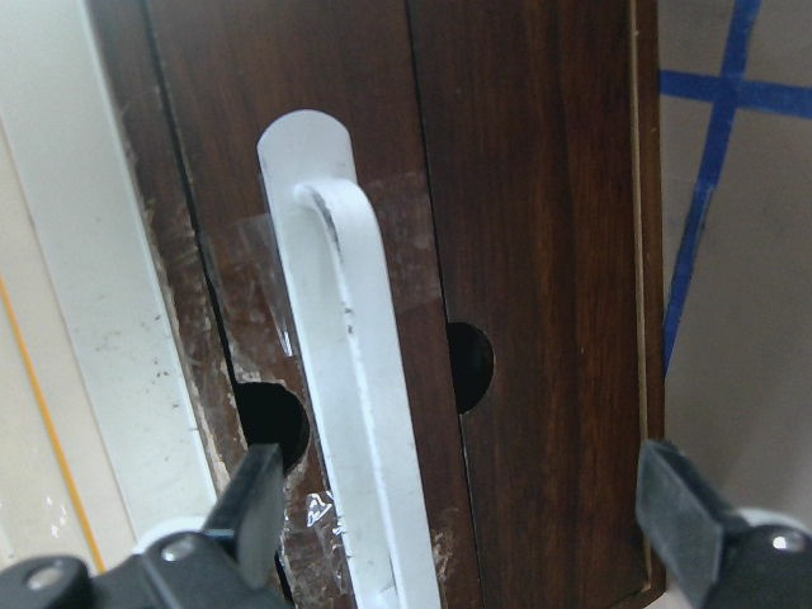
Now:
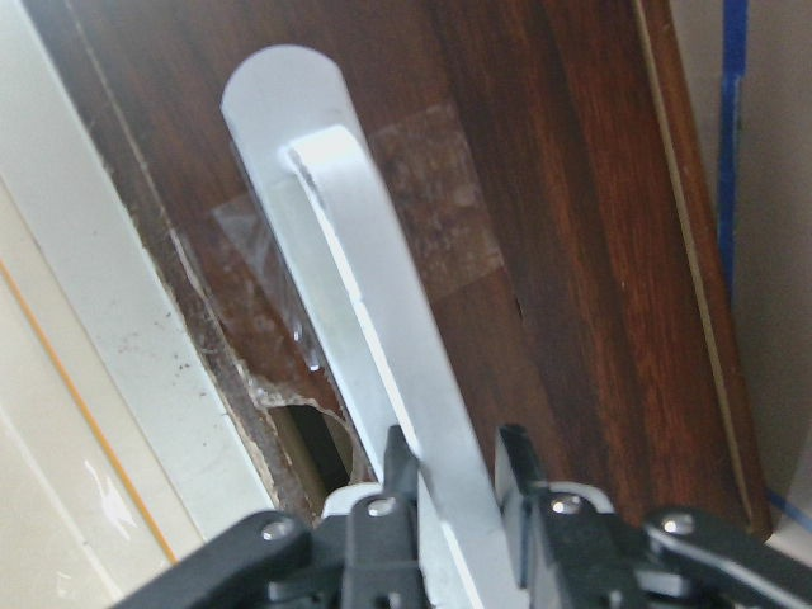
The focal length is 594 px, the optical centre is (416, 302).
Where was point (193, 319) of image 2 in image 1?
[187, 326]
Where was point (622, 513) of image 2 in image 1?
[546, 564]
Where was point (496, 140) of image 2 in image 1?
[501, 200]
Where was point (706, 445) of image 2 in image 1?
[624, 506]
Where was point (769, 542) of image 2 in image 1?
[660, 600]
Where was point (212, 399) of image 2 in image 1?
[185, 412]
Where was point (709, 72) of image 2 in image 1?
[684, 177]
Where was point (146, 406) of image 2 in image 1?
[113, 411]
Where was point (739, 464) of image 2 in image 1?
hidden
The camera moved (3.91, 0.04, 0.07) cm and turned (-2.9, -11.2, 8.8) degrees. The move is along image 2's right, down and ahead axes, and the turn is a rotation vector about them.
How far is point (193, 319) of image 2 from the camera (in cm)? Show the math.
In image 1: (187, 326)
Lens distortion: small
With the camera's turn undone = (187, 326) rotated by (2.9, 11.2, -8.8) degrees = (316, 320)
Parallax in x = 316 - 193 = 123 px
Pixels from centre = 316 - 416 = -100 px
Depth = (focal length × move right - pixels from centre × move ahead) / parallax = (594 × 3.91 - (-100) × 0.07) / 123 = (2322.54 - (-7)) / 123 = 2329.54 / 123 = 18.9 cm
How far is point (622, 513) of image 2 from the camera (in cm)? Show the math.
In image 1: (546, 564)
Lens distortion: small
With the camera's turn undone = (546, 564) rotated by (2.9, 11.2, -8.8) degrees = (710, 513)
Parallax in x = 710 - 622 = 88 px
Pixels from centre = 710 - 416 = 294 px
Depth = (focal length × move right - pixels from centre × move ahead) / parallax = (594 × 3.91 - 294 × 0.07) / 88 = (2322.54 - 20.58) / 88 = 2301.96 / 88 = 26.2 cm
